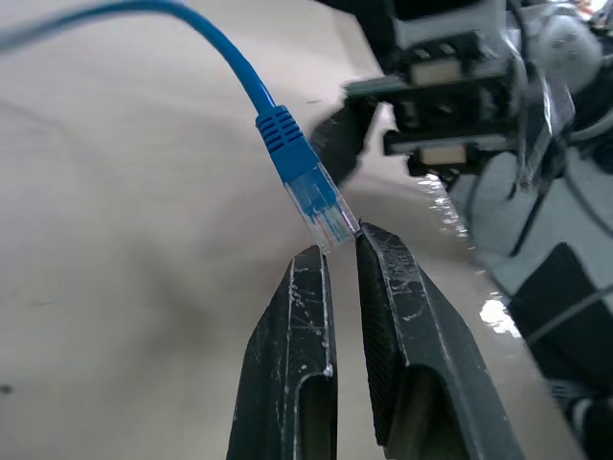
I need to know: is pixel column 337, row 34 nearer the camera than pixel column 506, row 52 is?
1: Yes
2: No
2
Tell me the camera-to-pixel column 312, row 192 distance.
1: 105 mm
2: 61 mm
1
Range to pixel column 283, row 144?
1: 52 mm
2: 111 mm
2
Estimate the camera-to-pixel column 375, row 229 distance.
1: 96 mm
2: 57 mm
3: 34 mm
1
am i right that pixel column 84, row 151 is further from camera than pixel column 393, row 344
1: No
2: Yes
2
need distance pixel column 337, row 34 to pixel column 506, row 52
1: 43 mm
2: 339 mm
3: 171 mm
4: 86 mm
2
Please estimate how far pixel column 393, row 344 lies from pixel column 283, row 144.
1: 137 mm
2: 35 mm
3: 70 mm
3
